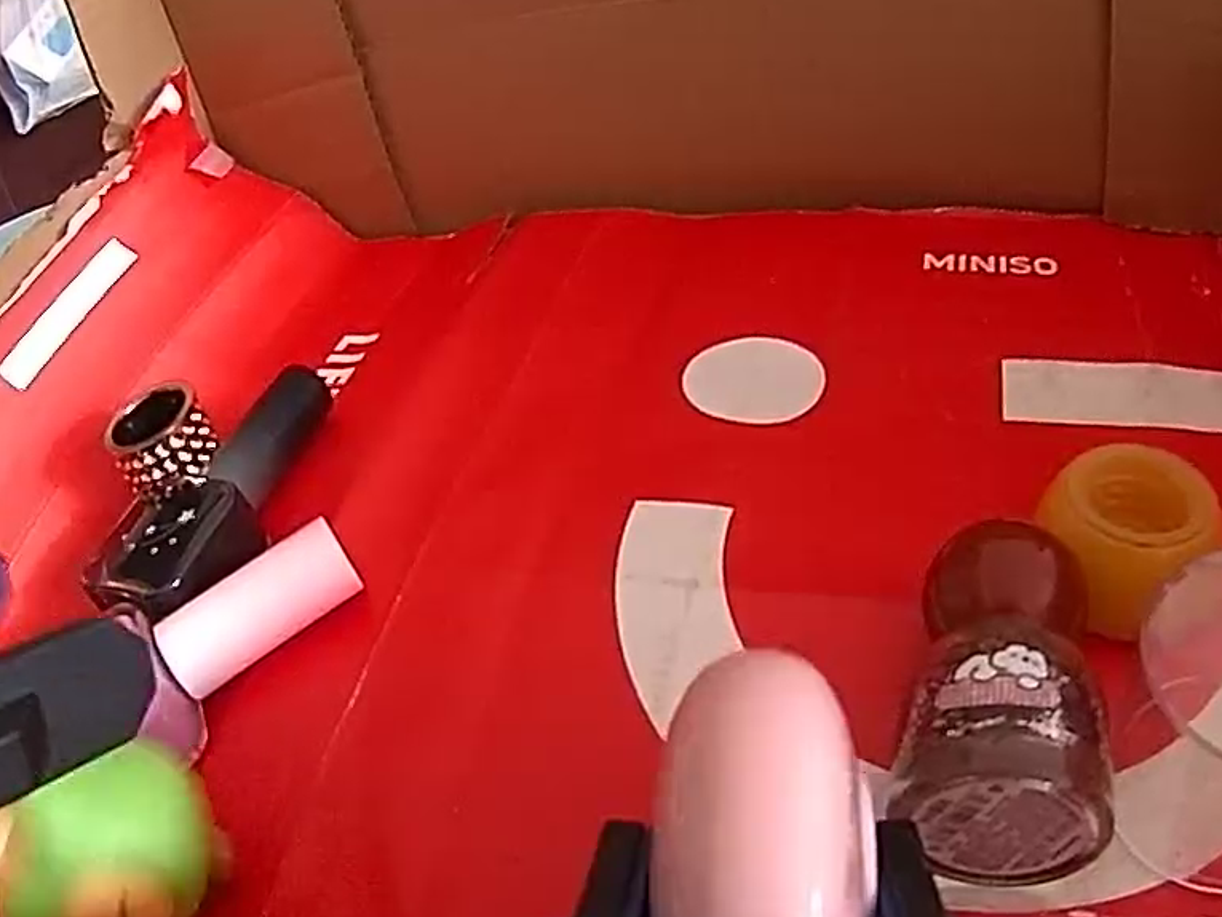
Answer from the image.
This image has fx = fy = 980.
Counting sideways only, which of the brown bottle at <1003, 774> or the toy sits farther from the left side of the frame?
the brown bottle

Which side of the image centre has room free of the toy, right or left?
right

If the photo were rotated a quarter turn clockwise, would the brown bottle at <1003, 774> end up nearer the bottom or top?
bottom

